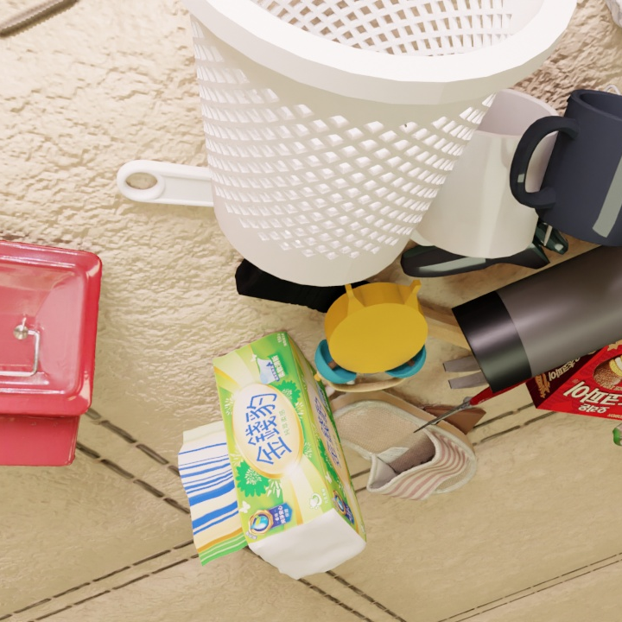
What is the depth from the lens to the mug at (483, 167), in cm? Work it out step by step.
Opposite edges: (546, 103), (455, 254)
Actual span parallel to the image plane ≈ 12.6 cm
Apparent span = √((546 − 455)² + (254 − 103)²) = 176 px
Focal length ≈ 790 px
Depth = focal length × actual span / apparent span = 790 × 12.6 / 176 = 56.6 cm
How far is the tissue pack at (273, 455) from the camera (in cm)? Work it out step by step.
Opposite edges: (232, 350), (296, 579)
Actual span parallel to the image plane ≈ 21.1 cm
Apparent span = √((296 − 232)² + (579 − 350)²) = 238 px
Depth = focal length × actual span / apparent span = 790 × 21.1 / 238 = 70.0 cm
